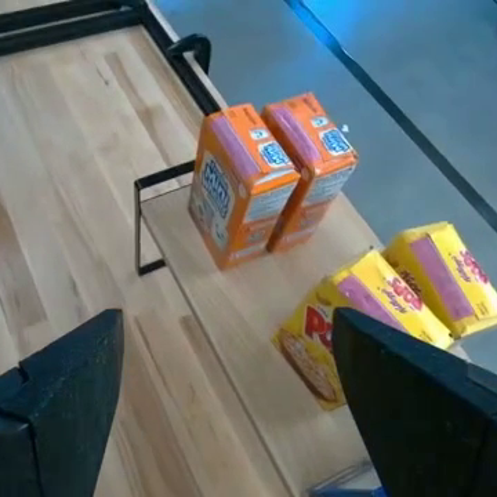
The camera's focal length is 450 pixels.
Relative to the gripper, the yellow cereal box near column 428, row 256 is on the right.
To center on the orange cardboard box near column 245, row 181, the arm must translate right.
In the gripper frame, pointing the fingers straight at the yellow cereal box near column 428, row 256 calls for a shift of 0.139 m right and 0.047 m down.
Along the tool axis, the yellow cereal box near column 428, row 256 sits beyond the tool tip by 0.166 m.
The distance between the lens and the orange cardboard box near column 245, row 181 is 0.300 m.
